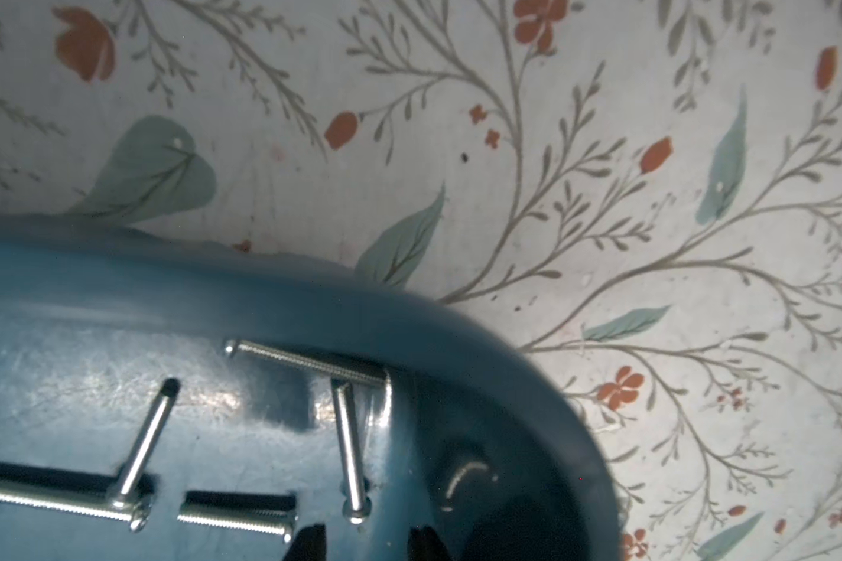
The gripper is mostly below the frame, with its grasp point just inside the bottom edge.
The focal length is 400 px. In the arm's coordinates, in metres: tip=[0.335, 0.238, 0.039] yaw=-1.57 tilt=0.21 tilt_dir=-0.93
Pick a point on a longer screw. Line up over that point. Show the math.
Longer screw: pixel (306, 362)
Going straight down, the gripper lands at: (359, 468)
Error right in the picture ≈ -0.015 m
Error up in the picture ≈ 0.035 m
Picture right, in the arm's axes = (cos(yaw), sin(yaw)) = (cos(-1.57), sin(-1.57)) = (0.001, -1.000)
Picture up, in the arm's axes = (-sin(yaw), cos(yaw)) = (1.000, 0.001)
Move = error right × picture right + error up × picture up = -0.015 × (0.001, -1.000) + 0.035 × (1.000, 0.001) = (0.035, 0.015) m
Goal = tip + move = (0.335, 0.238) + (0.035, 0.015) = (0.370, 0.253) m
Distance to move = √(0.035² + 0.015²) = 0.038 m
Lined up to begin with (within 0.02 m)? 0.038 ≥ 0.02, so no
